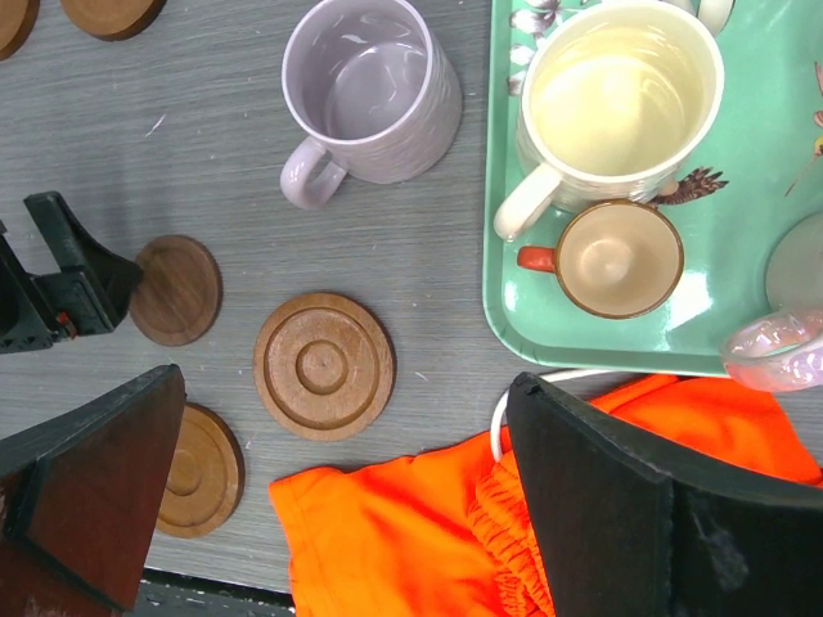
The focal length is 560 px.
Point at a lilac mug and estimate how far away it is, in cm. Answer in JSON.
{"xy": [373, 93], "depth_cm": 39.6}
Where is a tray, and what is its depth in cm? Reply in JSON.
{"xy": [786, 35], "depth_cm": 31.9}
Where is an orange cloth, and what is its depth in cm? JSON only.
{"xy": [406, 530], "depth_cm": 38.3}
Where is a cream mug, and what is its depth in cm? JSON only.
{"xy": [623, 84], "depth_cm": 34.2}
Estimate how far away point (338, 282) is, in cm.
41.2
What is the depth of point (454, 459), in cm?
38.1
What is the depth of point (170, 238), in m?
0.45
